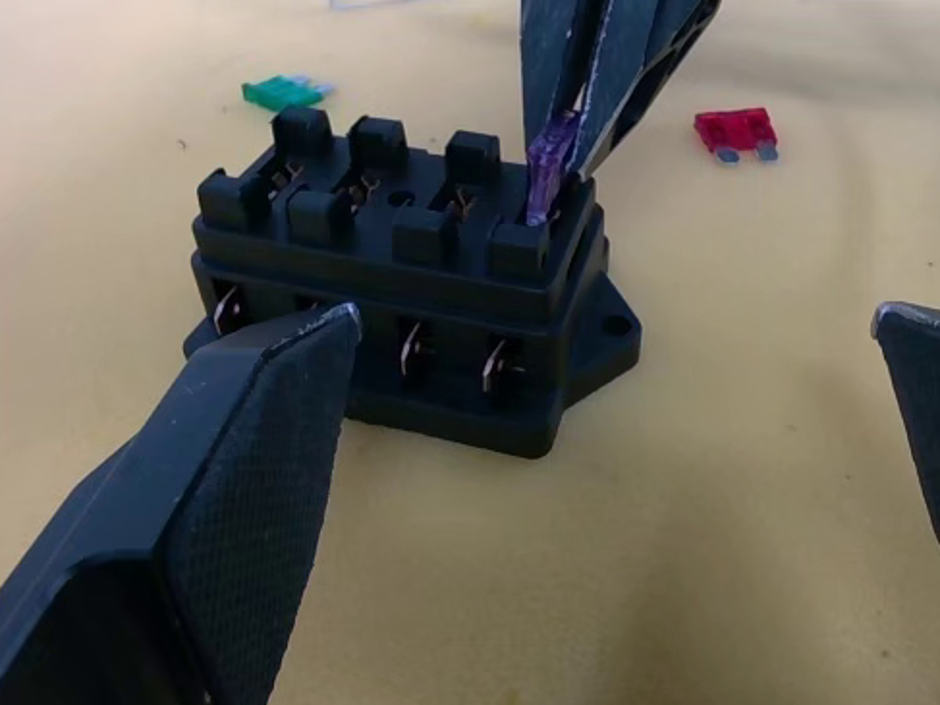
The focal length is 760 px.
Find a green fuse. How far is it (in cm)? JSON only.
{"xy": [278, 91], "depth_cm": 22.4}
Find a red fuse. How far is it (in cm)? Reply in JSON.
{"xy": [736, 130], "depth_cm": 20.8}
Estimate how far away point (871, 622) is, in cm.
10.6
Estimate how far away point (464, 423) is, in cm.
12.8
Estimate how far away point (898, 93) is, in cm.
22.6
